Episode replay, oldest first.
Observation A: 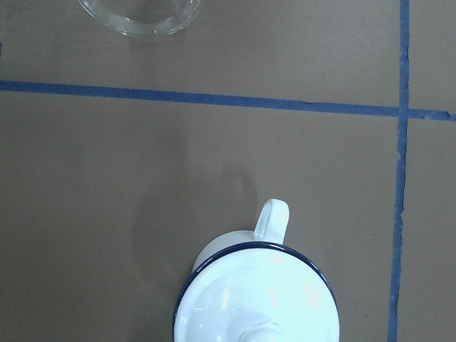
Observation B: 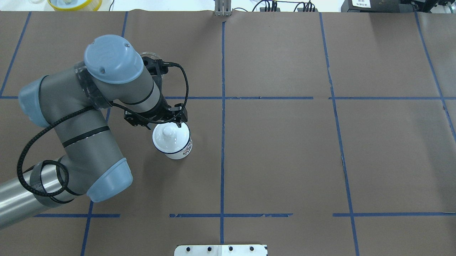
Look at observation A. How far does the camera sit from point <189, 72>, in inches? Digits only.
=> 12.5
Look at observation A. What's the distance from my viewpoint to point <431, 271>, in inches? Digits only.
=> 13.0
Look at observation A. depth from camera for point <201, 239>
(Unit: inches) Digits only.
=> 12.4
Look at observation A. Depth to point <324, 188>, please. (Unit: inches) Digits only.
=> 12.8
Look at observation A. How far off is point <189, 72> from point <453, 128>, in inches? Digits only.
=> 10.7
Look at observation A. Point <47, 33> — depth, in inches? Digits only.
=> 12.3
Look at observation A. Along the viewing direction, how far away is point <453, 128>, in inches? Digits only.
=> 13.1
